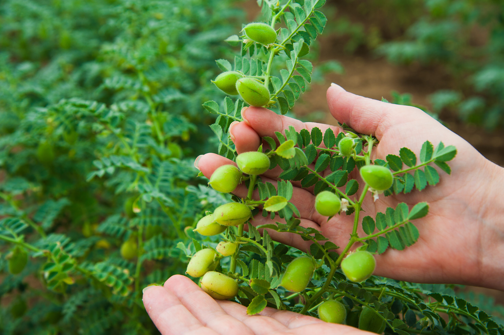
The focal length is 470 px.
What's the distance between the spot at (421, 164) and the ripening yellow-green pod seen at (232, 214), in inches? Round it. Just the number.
5
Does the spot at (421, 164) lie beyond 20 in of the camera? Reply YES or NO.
NO
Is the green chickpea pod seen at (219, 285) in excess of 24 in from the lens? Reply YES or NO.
NO
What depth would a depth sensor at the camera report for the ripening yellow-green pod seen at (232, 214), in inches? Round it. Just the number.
11
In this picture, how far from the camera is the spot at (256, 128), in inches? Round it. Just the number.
12
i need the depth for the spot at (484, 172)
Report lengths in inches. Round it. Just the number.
12
